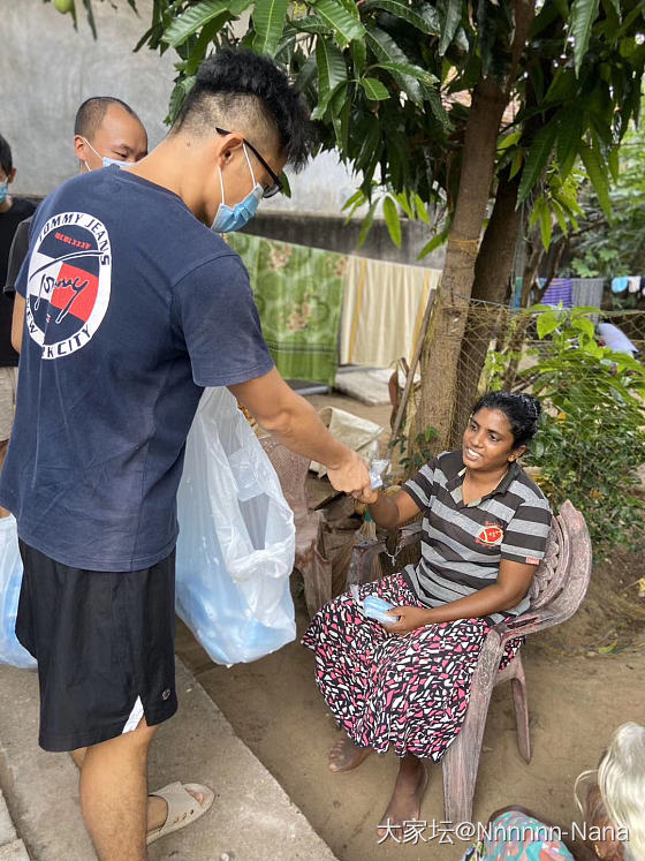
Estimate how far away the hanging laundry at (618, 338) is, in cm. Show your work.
Opposite edges: (597, 325), (636, 355)
Real size: about 34.1 cm
Size in the image = sqrt((636 - 597)^2 + (355 - 325)^2) = 49 px
Focal length: about 640 px
Depth = focal length * real size / size in the image = 640 * 34.1 / 49 = 445.4 cm
